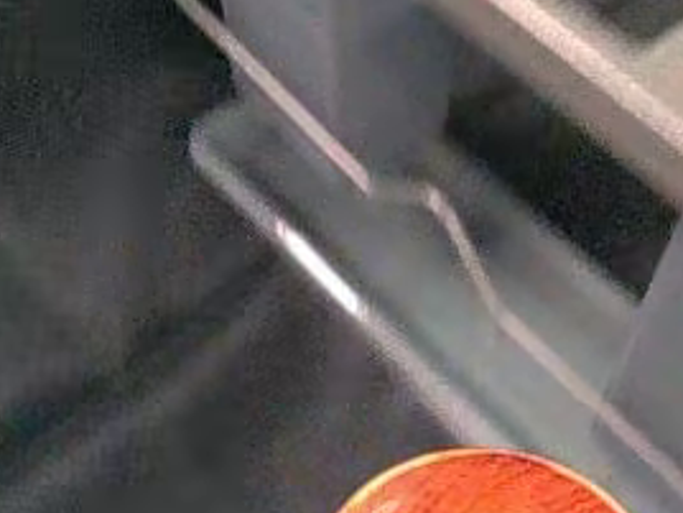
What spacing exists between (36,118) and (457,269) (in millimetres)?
159

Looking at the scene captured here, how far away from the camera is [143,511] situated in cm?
28.0

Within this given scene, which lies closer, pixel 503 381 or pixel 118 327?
pixel 503 381

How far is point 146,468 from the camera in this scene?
287 millimetres

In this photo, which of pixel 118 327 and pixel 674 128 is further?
pixel 118 327

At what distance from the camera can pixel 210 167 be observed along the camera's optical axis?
1.074ft

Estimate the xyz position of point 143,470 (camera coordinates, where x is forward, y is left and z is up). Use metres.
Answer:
(0.286, 0.054, -0.059)

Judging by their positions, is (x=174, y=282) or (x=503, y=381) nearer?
(x=503, y=381)

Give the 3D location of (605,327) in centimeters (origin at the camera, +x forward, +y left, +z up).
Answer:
(30.3, -8.0, -2.2)

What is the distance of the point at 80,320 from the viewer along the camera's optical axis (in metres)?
0.31

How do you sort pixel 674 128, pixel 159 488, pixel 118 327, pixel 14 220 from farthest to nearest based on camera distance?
pixel 14 220, pixel 118 327, pixel 159 488, pixel 674 128

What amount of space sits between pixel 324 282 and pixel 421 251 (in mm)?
33

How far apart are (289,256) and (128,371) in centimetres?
6.1

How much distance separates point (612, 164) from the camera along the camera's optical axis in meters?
0.35

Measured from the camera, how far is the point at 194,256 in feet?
1.07

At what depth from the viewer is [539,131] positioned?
1.170 feet

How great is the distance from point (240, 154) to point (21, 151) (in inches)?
3.05

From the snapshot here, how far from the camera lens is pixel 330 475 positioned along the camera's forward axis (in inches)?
11.25

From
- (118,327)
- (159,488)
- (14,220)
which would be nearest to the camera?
(159,488)

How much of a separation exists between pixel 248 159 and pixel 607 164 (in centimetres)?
12.6

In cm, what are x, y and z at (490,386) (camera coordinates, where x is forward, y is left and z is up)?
(28.8, -4.3, -3.7)

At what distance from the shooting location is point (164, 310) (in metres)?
0.32
